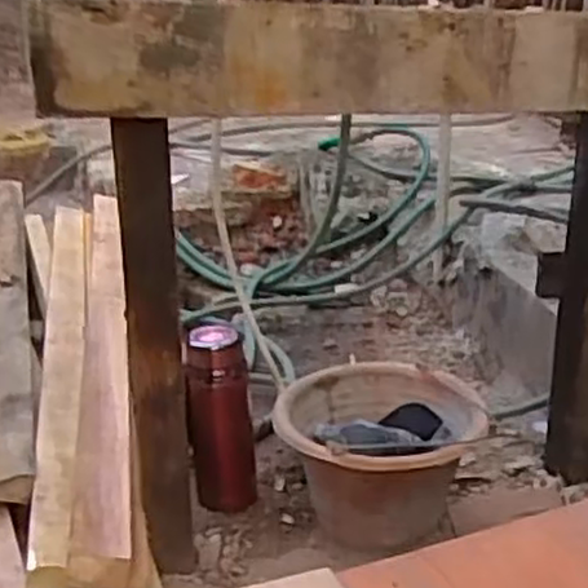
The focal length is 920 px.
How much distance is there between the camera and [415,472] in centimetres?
98.2

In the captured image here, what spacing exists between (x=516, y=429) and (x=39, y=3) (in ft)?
2.685

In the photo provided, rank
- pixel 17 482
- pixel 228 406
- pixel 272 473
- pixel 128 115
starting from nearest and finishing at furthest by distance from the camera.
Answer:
1. pixel 128 115
2. pixel 17 482
3. pixel 228 406
4. pixel 272 473

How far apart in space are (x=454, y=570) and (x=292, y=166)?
4.538 feet

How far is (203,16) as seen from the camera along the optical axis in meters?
0.864

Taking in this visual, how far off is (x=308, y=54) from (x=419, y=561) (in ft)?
1.589

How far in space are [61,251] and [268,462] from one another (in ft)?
2.480

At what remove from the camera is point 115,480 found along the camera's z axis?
0.934 m

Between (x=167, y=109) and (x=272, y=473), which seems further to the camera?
(x=272, y=473)

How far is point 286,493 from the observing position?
1.208 metres

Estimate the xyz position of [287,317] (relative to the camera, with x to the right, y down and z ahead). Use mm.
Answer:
(-10, 45, 1735)

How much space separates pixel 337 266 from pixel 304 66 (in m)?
1.041

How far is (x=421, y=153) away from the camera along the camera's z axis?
2110mm

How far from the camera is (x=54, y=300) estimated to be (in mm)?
1551

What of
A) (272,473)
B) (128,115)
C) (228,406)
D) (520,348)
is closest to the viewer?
(128,115)

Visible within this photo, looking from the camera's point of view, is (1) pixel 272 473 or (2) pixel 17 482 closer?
(2) pixel 17 482

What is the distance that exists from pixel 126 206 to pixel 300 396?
13.64 inches

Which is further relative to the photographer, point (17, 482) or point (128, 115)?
point (17, 482)

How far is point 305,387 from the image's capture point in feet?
3.807

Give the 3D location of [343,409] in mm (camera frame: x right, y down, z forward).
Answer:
(62, 146, 1170)

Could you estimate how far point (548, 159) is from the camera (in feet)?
7.678

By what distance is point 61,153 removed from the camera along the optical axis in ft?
7.832

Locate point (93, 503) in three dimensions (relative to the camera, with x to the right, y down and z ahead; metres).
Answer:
(-0.194, 0.206, 0.914)
